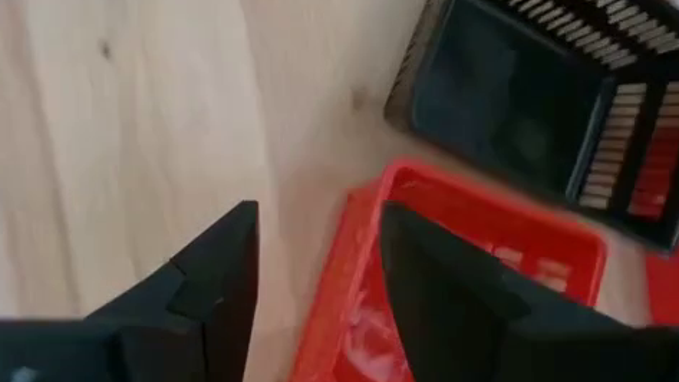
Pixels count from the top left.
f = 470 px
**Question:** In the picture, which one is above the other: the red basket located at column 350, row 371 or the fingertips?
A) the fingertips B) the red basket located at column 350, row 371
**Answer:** A

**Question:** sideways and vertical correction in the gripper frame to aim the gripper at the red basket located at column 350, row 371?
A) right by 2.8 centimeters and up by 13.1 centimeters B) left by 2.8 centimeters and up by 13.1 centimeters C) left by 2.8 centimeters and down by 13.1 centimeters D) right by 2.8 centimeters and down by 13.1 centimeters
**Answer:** D

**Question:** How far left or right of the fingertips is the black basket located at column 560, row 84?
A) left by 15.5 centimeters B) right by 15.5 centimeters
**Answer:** B

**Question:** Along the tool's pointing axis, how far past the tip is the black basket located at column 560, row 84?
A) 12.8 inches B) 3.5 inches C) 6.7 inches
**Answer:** C

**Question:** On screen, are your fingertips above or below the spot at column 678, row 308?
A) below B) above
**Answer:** B

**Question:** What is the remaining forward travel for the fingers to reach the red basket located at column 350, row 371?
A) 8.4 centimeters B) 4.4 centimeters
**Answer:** A

